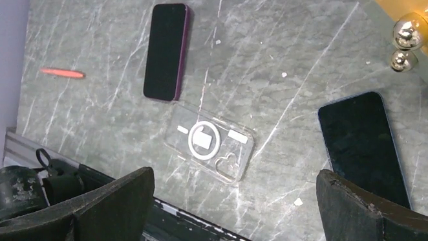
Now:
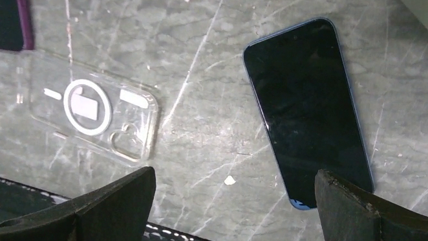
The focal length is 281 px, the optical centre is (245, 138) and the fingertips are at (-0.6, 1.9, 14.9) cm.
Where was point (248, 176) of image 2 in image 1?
[312, 199]
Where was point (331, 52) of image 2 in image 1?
[379, 113]
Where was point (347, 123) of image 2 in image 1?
[391, 163]
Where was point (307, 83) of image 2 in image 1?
[361, 133]
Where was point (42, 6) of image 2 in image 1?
[190, 75]
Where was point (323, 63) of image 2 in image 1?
[373, 121]
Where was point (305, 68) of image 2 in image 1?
[360, 123]
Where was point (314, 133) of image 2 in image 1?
[365, 168]
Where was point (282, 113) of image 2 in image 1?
[342, 152]
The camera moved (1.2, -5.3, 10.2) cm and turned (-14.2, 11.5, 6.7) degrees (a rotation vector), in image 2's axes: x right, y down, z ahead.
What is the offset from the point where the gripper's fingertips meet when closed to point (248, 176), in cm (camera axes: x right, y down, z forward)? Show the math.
In image 1: (312, 199)
Lens distortion: small
With the camera's turn undone = (312, 199) rotated by (14.2, -11.5, -6.7) degrees = (256, 123)
Disparity in y = 123 - 176 = -53 px
Pixels from centre = 123 - 138 = -15 px
Depth = (focal length * move down - pixels from centre * move ahead) / disparity = (281 * (-5.3) - (-15) * 10.2) / (-53) = (-1489.3 - (-153)) / (-53) = -1336.3 / (-53) = 25.2 cm
Right of the camera = (x - centre x) * depth / focal length = (248 - 245) * 25.2 / 281 = 0.3 cm
Down from the camera = (y - centre y) * depth / focal length = (176 - 138) * 25.2 / 281 = 3.4 cm
From the fingertips = (right, down, depth) - fingertips = (0.3, 3.4, 25.2) - (-0.6, 1.9, 14.9) = (0.9, 1.5, 10.3) cm
Between the fingers? no
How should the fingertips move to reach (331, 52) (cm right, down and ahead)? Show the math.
In image 1: (379, 113)
Lens distortion: small
With the camera's turn undone = (379, 113) rotated by (14.2, -11.5, -6.7) degrees = (313, 32)
Disparity in y = 32 - 52 = -20 px
Pixels from centre = 32 - 138 = -106 px
Depth = (focal length * move down - pixels from centre * move ahead) / disparity = (281 * (-5.3) - (-106) * 10.2) / (-20) = (-1489.3 - (-1081.2)) / (-20) = -408.1 / (-20) = 20.4 cm
Right of the camera = (x - centre x) * depth / focal length = (331 - 245) * 20.4 / 281 = 6.2 cm
Down from the camera = (y - centre y) * depth / focal length = (52 - 138) * 20.4 / 281 = -6.2 cm
From the fingertips = (right, down, depth) - fingertips = (6.2, -6.2, 20.4) - (-0.6, 1.9, 14.9) = (6.8, -8.1, 5.5) cm
Between the fingers? no
